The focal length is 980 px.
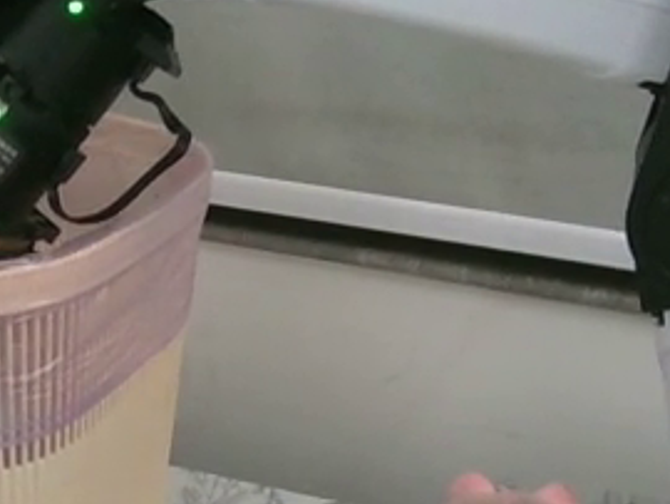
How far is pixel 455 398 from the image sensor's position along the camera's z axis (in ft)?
2.805

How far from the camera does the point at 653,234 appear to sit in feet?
1.152

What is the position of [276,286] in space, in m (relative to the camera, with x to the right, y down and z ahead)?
(-0.051, 0.031, 0.846)

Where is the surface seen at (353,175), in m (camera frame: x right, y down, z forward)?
(0.013, -0.059, 0.782)

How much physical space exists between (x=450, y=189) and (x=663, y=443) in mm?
286

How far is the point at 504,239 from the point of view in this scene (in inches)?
30.45

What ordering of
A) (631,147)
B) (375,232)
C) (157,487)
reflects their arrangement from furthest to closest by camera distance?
1. (375,232)
2. (631,147)
3. (157,487)

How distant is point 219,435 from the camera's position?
91.2 centimetres

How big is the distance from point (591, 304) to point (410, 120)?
0.209 m

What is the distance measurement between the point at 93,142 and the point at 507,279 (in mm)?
365

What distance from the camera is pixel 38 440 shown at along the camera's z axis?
427mm

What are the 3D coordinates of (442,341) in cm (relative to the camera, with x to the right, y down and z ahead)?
(9.1, 7.7, 83.8)

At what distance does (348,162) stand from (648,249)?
0.442m

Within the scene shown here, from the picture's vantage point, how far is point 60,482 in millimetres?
448

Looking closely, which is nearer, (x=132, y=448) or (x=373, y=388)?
(x=132, y=448)

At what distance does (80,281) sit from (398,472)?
1.793ft

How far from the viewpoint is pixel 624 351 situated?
31.91 inches

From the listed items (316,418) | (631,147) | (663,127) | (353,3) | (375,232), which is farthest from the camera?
(316,418)

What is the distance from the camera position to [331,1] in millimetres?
378

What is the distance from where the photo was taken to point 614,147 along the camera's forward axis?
744mm

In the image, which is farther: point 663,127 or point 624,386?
point 624,386

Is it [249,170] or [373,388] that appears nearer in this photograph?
[249,170]

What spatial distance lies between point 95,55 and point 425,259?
1.471ft
